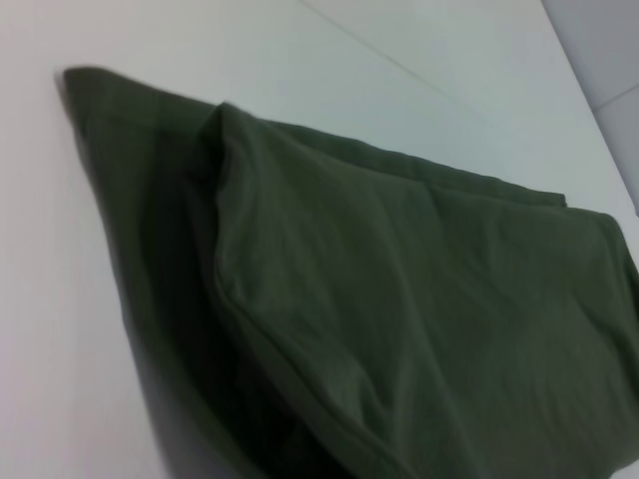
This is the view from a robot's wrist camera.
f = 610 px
how far away is the spot at [504, 377] from the camera in this shot
=> 0.381 m.
Range to the spot at [570, 428]?
=> 0.414 m.
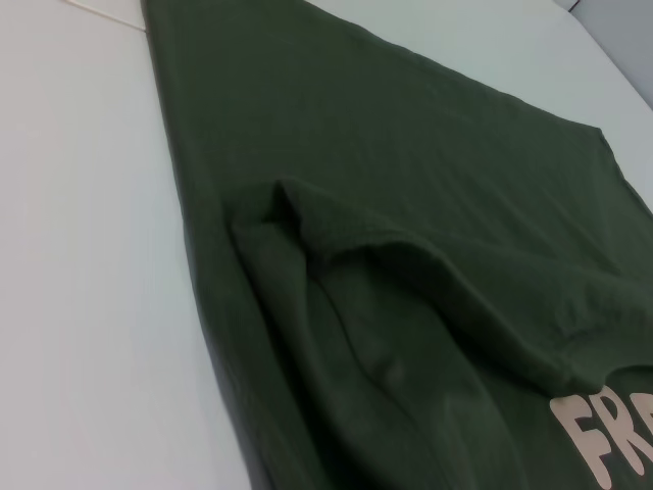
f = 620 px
how far away is the spot at [568, 163] from the camera in this shot
=> 0.561 m.
Range to the spot at [461, 104]?
=> 0.503 m.
